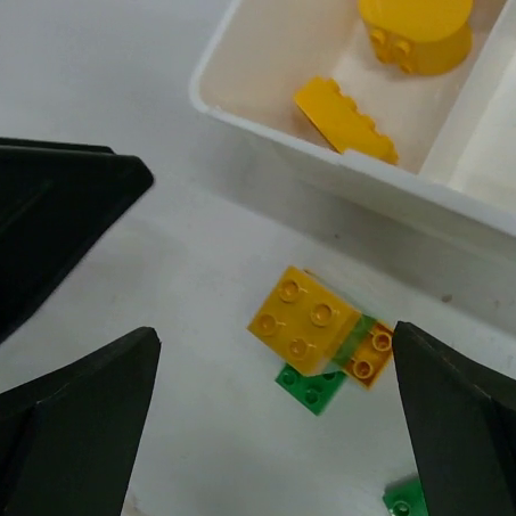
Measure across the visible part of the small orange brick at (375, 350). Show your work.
Actual size ≈ 2.9 cm
Edges: (355, 379), (390, 330)
Size in pixels = √((390 - 355)² + (379 - 330)²) = 60 px
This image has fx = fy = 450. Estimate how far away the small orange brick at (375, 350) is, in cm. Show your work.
Depth = focal length · actual size / size in pixels = 450 · 2.9 / 60 = 21.8 cm
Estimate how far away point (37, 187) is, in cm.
14.3
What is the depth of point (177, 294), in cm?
29.3
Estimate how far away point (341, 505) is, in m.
0.238
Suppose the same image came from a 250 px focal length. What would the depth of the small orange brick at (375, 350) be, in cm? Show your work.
Depth = focal length · actual size / size in pixels = 250 · 2.9 / 60 = 12.1 cm
